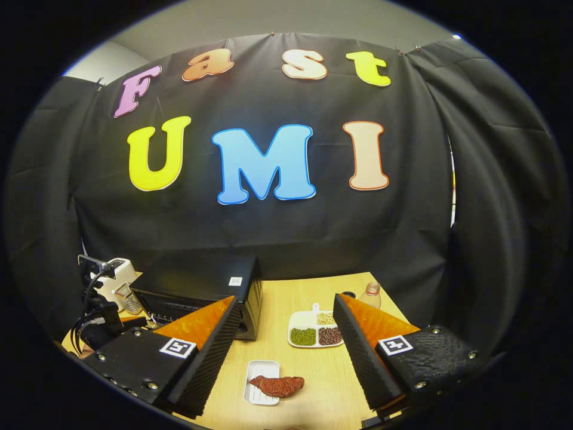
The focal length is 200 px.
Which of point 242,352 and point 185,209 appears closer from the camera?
point 242,352

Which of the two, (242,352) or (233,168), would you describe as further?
(233,168)

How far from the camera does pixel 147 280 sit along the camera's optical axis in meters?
0.398

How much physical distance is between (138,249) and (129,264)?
0.357 feet

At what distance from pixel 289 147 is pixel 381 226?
0.476 metres

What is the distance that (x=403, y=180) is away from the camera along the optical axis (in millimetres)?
645

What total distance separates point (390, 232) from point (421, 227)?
151 millimetres

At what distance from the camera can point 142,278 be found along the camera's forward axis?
15.89 inches

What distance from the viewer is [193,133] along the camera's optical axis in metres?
0.588

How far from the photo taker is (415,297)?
661 millimetres

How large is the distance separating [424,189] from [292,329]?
0.754m

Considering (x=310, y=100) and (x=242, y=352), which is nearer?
(x=242, y=352)

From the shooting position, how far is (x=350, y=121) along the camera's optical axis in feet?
1.978

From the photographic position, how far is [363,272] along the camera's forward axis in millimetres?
717

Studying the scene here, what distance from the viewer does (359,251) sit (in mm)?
702

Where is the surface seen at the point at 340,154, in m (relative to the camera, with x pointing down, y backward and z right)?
(-0.240, -0.627, 0.190)

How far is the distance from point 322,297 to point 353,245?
0.251 meters

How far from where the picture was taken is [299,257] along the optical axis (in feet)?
2.299

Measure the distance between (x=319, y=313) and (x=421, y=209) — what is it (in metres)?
0.604

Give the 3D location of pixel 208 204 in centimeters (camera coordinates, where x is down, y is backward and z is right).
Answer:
(-4.4, -65.0, -28.0)

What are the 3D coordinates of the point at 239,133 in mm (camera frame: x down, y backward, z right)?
(-322, -599, -161)
